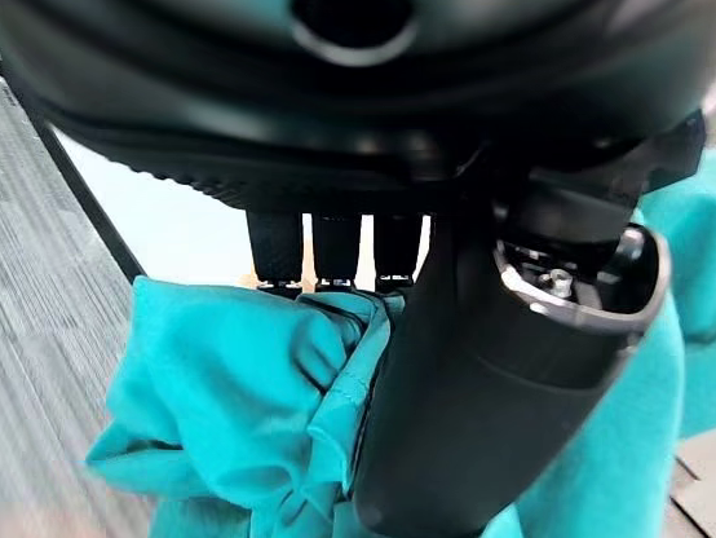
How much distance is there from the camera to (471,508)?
0.240 ft

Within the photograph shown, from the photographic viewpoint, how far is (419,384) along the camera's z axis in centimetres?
6.8

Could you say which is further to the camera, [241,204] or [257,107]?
[241,204]

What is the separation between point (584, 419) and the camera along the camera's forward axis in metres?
0.061

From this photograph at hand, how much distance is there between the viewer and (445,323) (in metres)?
0.061

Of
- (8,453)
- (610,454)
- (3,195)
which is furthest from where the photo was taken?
(3,195)

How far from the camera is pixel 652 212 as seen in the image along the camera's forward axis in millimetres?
85

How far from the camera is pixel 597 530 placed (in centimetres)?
7.2

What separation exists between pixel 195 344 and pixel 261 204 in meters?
0.043

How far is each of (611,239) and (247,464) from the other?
9.3 cm

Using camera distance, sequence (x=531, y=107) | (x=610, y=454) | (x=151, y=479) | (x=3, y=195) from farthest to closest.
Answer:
1. (x=3, y=195)
2. (x=151, y=479)
3. (x=610, y=454)
4. (x=531, y=107)

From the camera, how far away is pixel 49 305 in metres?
0.712

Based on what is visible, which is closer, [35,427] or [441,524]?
[441,524]

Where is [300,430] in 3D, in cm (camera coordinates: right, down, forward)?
(-1.4, 4.0, 9.7)

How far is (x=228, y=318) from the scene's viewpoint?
10.2 centimetres

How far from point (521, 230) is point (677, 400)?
5.6cm

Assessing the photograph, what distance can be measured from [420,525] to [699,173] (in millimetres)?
101

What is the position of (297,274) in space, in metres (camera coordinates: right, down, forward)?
(-0.020, 0.002, 0.133)

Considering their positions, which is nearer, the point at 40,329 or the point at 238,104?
the point at 238,104

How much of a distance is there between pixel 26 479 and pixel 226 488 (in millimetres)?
606

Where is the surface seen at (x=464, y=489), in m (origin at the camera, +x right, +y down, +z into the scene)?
(0.020, 0.041, 0.070)

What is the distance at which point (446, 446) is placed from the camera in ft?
0.218

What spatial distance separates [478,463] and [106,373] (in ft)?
2.588
